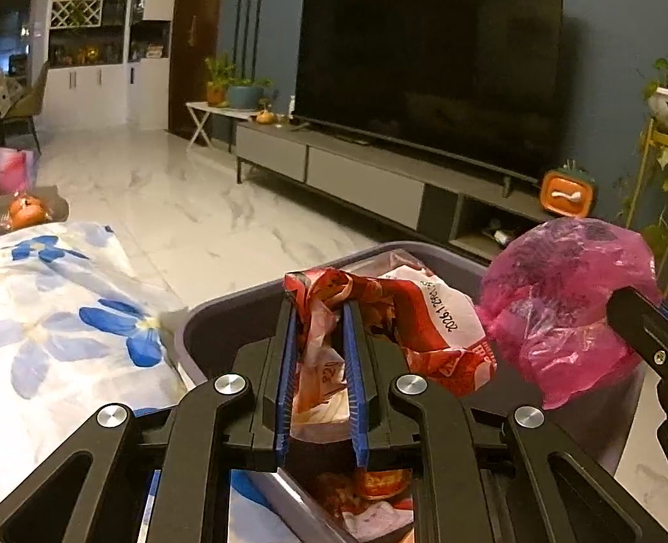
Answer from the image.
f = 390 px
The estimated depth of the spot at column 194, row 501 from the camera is 2.0 inches.
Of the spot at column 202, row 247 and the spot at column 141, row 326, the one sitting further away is the spot at column 202, row 247.
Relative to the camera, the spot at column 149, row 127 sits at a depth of 151.1 inches.
